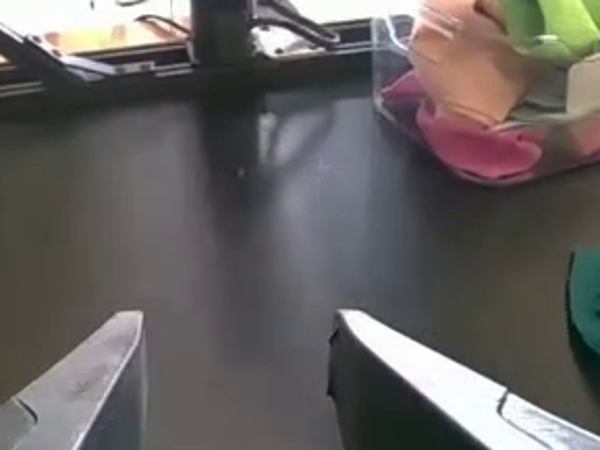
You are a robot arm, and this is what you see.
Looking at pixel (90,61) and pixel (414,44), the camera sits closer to pixel (414,44).
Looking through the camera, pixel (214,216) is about 43.3cm away.
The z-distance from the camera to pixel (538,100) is 45.2cm.
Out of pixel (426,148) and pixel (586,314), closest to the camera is pixel (586,314).
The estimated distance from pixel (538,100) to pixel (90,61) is 34.6cm.
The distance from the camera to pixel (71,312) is 35.9cm.
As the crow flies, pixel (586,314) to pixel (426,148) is 17.0cm.
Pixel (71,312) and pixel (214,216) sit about 11.6cm from each other.
